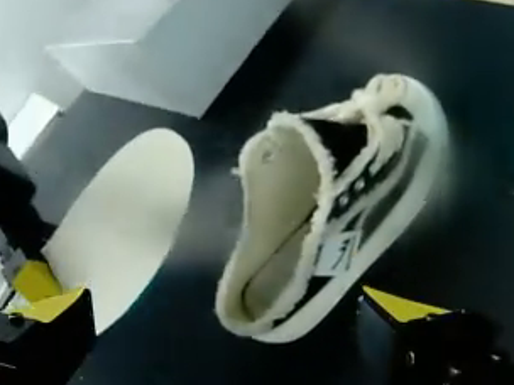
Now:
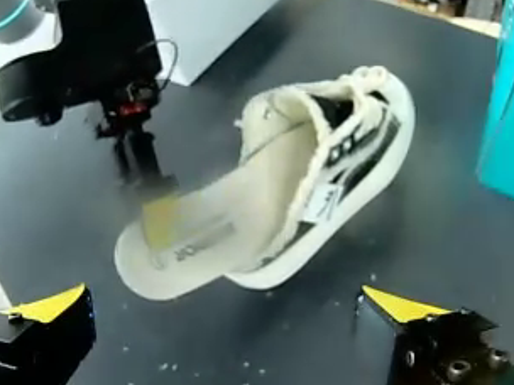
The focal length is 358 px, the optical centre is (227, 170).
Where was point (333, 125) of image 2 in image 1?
[340, 166]
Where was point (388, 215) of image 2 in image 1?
[421, 249]
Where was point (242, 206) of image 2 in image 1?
[247, 269]
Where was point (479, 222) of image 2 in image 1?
out of view
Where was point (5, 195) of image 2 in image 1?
hidden
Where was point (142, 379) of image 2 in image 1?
out of view
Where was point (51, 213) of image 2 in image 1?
hidden
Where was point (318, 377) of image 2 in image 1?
out of view
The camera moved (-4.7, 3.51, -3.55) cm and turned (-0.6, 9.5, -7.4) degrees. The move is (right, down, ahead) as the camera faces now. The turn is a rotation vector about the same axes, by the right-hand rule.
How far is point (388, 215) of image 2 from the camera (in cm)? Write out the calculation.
In image 1: (421, 249)
Lens distortion: too large to triangulate
Depth ≈ 30.5 cm
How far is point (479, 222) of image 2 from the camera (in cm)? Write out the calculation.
In image 1: out of view, so can't triangulate
Depth ≈ 27.0 cm
